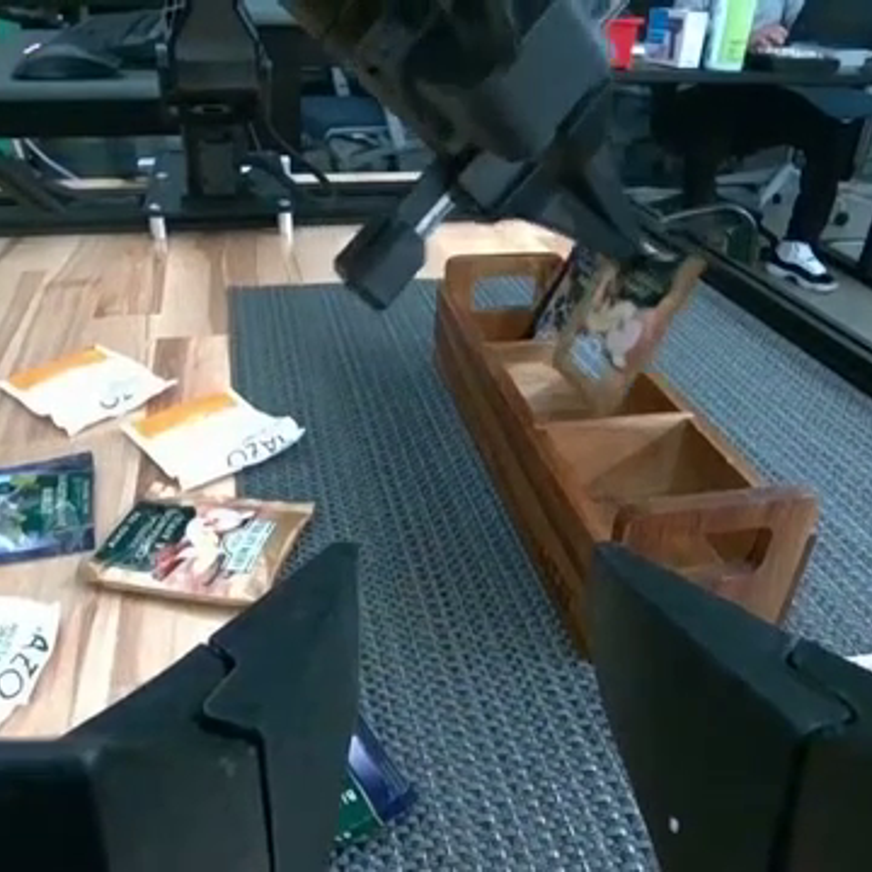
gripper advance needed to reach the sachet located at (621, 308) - 24.0 centimetres
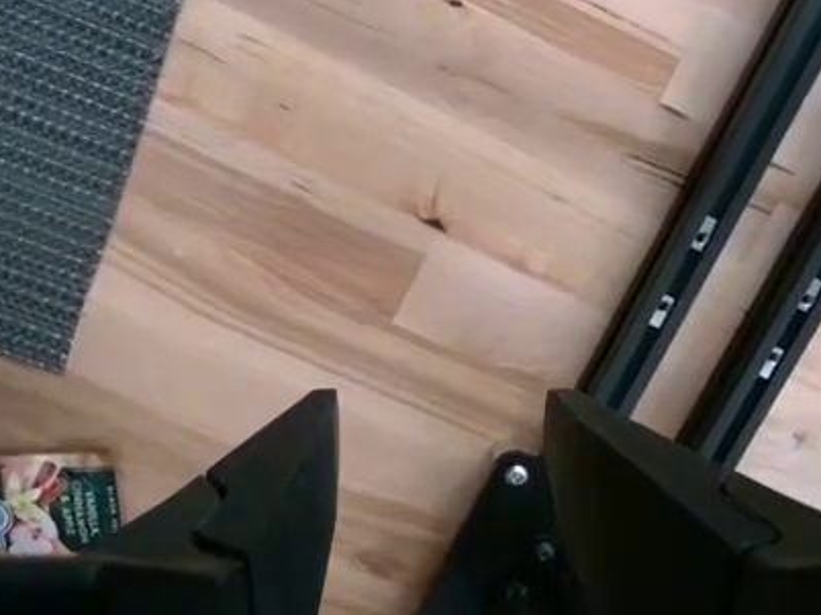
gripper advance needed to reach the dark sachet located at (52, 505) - 15.3 centimetres
